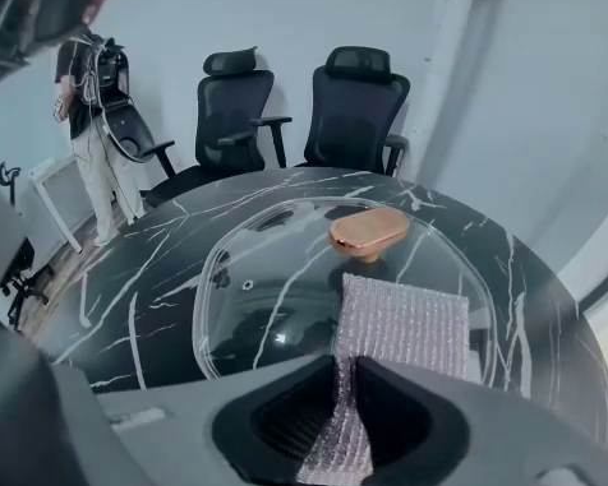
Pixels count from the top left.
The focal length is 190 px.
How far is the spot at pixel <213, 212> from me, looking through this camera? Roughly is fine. Its depth is about 288 mm.
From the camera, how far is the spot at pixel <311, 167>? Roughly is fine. Depth: 430 mm.
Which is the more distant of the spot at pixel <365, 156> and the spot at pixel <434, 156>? Probably the spot at pixel <365, 156>.
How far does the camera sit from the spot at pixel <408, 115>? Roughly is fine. Maybe 733 mm.
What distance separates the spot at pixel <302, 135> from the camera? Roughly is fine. Its depth is about 1156 mm.
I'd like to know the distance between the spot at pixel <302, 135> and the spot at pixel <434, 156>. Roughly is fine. It comes to 790 mm.
